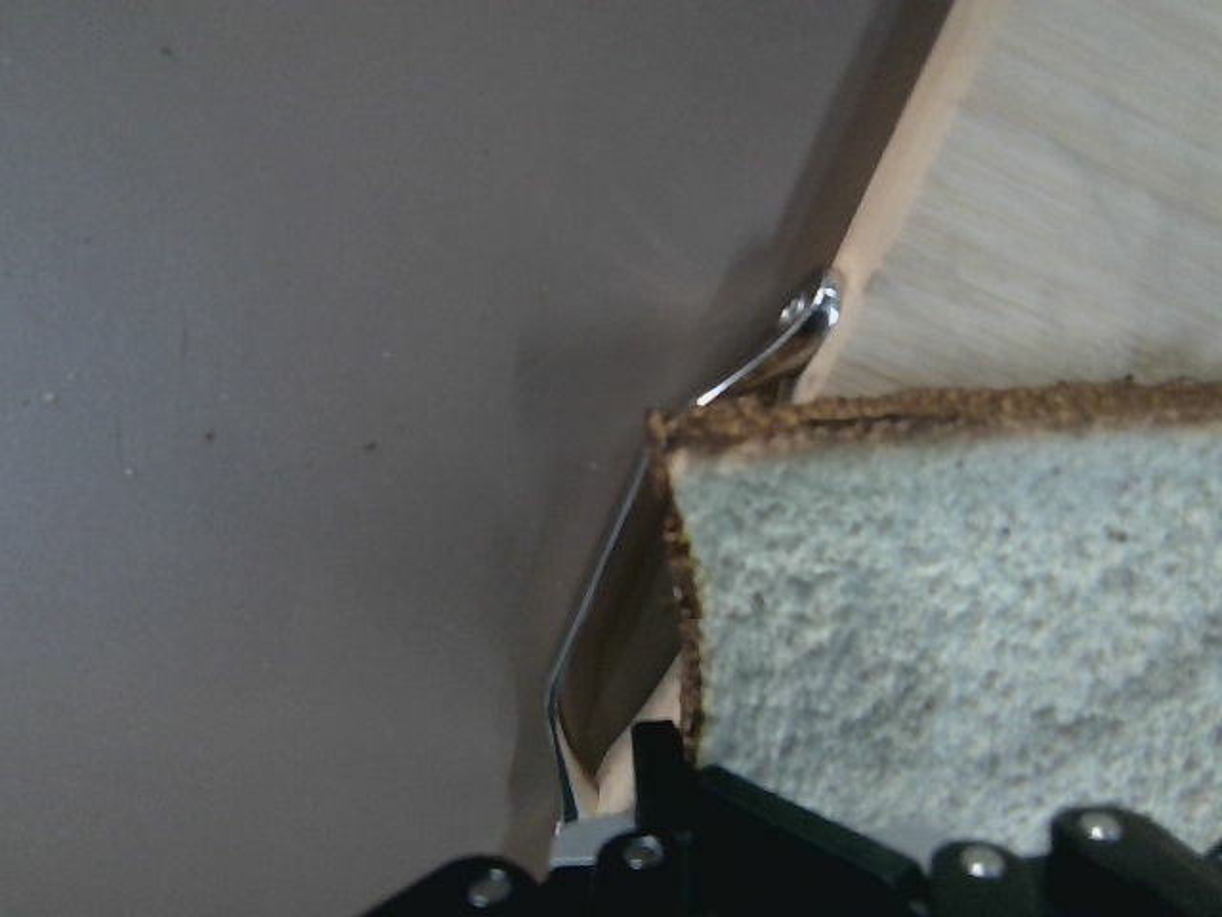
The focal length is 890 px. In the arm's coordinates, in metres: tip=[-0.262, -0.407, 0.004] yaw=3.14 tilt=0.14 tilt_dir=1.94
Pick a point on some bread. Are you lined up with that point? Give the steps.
Bread: at (955, 612)
Spot straight below the gripper: (674, 751)
Gap right in the image ~ 0.040 m
Gap up in the image ~ 0.038 m
Image right, in the arm's axes = (cos(yaw), sin(yaw)) = (cos(3.14), sin(3.14)) = (-1.000, 0.002)
Image up, in the arm's axes = (-sin(yaw), cos(yaw)) = (-0.002, -1.000)
Move = gap right * image right + gap up * image up = 0.040 * (-1.000, 0.002) + 0.038 * (-0.002, -1.000) = (-0.040, -0.038) m
Target = tip + move = (-0.262, -0.407) + (-0.040, -0.038) = (-0.302, -0.445) m
Length of the move = sqrt((-0.040)**2 + (-0.038)**2) = 0.055 m
Lined up (within 0.02 m)? 0.055 >= 0.02, so no
